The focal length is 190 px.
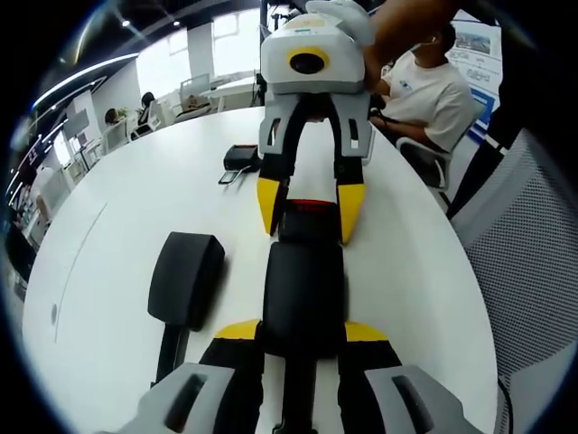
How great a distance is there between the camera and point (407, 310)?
0.125 meters

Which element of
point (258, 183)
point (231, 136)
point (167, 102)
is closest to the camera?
point (258, 183)

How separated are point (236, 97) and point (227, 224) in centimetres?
256.4

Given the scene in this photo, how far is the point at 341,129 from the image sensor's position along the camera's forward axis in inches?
5.43

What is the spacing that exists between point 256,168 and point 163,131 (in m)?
0.555

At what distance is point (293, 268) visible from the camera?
4.48 inches

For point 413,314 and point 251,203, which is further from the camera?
point 251,203

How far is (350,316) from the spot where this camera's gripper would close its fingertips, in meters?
0.037

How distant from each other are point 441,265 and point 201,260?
216 mm

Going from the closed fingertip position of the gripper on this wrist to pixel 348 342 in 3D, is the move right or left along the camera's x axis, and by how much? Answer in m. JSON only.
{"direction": "right", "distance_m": 0.021}

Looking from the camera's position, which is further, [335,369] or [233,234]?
[233,234]

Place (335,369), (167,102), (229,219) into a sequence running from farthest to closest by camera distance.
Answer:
(167,102)
(229,219)
(335,369)

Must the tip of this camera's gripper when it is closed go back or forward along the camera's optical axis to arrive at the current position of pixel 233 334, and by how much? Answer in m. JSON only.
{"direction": "back", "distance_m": 0.029}

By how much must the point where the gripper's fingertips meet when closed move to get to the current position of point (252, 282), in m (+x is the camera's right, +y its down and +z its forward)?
(-0.039, -0.019, 0.029)

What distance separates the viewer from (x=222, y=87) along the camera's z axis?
1.556 m

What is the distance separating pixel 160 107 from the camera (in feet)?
7.924

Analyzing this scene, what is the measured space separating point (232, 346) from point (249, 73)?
460.1 centimetres

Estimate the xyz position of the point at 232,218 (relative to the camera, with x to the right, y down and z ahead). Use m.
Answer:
(-0.068, -0.014, 0.189)

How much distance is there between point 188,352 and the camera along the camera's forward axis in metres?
0.103

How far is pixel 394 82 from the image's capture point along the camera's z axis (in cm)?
66.0

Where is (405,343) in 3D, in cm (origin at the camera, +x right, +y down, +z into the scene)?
(8.1, 8.3, 10.9)

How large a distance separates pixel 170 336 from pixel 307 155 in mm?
285

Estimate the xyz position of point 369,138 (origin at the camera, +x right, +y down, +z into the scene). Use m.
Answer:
(0.059, -0.077, 0.135)

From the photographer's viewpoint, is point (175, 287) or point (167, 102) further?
point (167, 102)

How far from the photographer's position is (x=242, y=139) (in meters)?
0.329

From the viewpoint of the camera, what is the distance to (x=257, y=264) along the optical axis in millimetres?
155

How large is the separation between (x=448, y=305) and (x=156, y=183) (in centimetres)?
41.3
